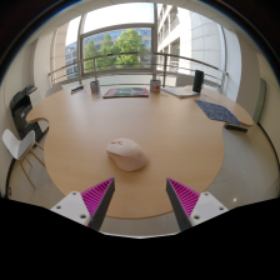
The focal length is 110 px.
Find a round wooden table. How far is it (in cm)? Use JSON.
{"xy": [75, 131], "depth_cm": 35.2}
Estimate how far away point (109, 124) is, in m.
0.383
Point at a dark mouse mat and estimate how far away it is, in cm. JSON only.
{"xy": [218, 111], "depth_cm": 51.7}
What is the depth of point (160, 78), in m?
1.782
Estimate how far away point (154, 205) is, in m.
0.180
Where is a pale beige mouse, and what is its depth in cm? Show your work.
Position in the image: (126, 154)
Endpoints: (116, 164), (138, 145)
Apparent size = sqrt((138 - 116)^2 + (164 - 145)^2) = 29 px
Physical size ≈ 6.6 cm
Distance = focal length * physical size / apparent size = 110 * 6.6 / 29 = 25.0 cm
